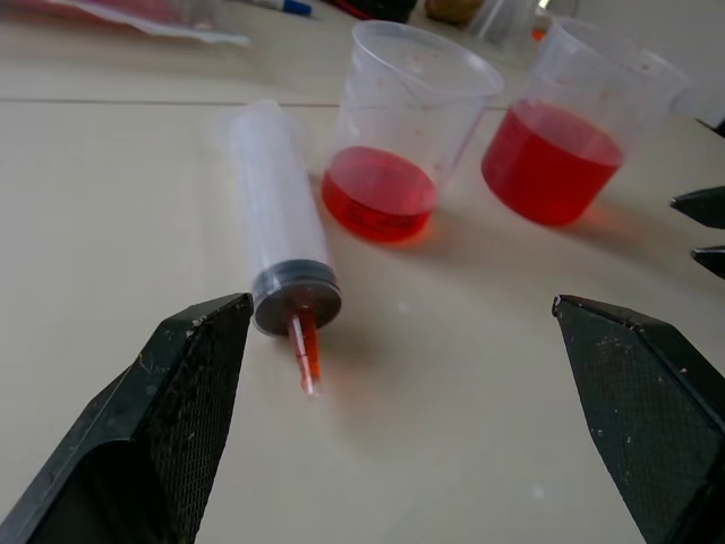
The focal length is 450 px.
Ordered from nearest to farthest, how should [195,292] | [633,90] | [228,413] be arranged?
[228,413]
[195,292]
[633,90]

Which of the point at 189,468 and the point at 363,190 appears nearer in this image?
the point at 189,468

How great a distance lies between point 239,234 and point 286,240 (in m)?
0.04

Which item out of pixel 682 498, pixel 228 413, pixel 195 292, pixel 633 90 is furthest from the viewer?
pixel 633 90

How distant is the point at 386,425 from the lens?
0.531 ft

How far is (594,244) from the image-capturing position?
31.6 centimetres

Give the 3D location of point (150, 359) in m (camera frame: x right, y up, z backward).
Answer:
(-0.031, -0.013, -0.067)

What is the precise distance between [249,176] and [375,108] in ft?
0.23

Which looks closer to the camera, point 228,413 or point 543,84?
point 228,413

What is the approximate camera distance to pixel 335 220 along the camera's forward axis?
0.24m

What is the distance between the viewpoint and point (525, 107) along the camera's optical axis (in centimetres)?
29.5

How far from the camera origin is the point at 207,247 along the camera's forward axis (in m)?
0.20

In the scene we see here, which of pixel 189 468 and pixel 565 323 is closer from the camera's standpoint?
pixel 189 468

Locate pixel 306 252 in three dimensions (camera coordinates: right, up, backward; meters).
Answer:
(-0.020, 0.009, -0.182)

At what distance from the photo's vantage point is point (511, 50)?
0.58 meters

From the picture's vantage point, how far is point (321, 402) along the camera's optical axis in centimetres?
16.0

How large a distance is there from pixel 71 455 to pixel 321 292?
0.12 metres

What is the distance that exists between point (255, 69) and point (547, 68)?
0.21 m

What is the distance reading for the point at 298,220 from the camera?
198 mm

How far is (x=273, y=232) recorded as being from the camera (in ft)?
0.63

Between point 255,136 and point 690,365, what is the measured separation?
22.6 centimetres

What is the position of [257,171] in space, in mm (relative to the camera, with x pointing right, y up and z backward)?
(-49, 52, -223)

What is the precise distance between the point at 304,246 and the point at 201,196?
71mm
